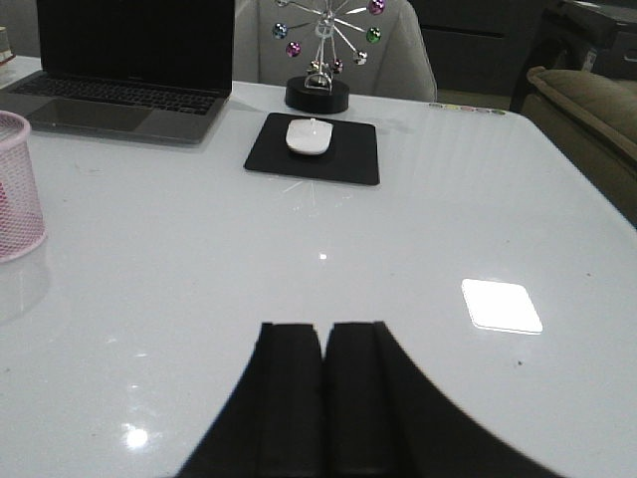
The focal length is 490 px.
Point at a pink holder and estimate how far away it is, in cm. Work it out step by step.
Location: (23, 233)
Edges: (22, 119), (22, 254)
Size in pixels = 254 - 119 = 135 px
True size ~ 10.9 cm
Depth = focal length * true size / size in pixels = 490 * 10.9 / 135 = 39.6 cm
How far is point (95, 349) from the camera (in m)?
0.332
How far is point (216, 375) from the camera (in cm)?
32.3
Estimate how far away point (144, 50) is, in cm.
77.0
